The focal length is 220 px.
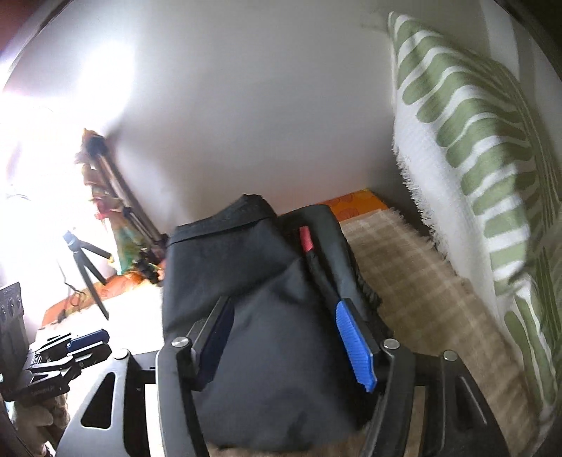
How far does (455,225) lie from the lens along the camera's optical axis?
0.824ft

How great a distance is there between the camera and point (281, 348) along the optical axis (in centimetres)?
15.9

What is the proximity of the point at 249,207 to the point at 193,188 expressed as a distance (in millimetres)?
208

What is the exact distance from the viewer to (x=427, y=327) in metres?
0.229

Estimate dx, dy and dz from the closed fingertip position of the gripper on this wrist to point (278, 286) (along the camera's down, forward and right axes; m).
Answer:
(0.008, 0.076, -0.002)

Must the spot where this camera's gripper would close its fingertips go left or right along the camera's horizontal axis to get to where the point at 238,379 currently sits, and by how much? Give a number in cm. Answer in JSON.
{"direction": "left", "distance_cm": 3.6}

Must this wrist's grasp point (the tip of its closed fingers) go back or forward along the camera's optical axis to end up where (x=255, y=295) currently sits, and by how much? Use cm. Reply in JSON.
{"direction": "forward", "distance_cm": 7.9}

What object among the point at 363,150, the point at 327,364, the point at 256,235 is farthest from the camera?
the point at 363,150

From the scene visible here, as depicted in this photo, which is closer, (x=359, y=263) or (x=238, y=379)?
(x=238, y=379)

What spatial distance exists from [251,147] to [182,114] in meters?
0.148

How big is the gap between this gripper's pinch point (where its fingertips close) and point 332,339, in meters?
0.061

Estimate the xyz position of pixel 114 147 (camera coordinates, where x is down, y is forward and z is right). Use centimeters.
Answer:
(-16.7, 26.7, -29.4)

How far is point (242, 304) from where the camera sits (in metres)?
0.207

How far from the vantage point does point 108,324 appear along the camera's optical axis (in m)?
0.311

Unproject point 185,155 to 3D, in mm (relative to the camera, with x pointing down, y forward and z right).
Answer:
(-158, 346, -172)

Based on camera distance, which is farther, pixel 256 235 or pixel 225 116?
pixel 225 116

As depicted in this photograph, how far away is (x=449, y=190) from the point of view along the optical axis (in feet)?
0.807

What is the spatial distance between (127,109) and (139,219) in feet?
0.661

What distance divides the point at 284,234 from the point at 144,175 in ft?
0.975

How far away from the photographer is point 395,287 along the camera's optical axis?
0.290m

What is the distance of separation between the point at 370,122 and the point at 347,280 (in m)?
0.388

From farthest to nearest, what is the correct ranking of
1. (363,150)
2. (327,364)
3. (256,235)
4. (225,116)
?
1. (363,150)
2. (225,116)
3. (256,235)
4. (327,364)

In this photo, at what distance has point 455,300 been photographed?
240mm

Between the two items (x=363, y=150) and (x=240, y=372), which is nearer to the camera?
(x=240, y=372)

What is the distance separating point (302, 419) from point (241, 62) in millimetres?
461

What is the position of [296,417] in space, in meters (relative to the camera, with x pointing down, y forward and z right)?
(0.126, 0.114, 0.013)

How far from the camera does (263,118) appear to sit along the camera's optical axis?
0.347 m
